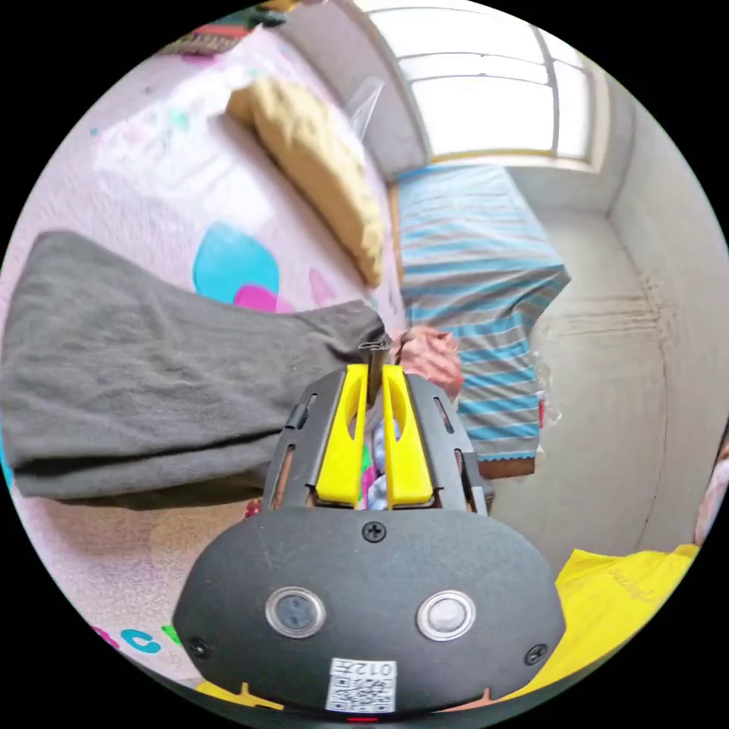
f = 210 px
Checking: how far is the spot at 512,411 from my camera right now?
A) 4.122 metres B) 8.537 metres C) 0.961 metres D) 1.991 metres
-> C
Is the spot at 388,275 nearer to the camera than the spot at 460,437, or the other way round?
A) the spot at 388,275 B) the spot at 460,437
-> B
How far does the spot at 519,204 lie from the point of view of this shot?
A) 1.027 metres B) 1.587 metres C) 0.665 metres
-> A
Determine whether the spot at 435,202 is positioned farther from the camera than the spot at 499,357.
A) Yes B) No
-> A
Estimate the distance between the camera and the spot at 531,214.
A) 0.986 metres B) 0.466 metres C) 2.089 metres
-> A
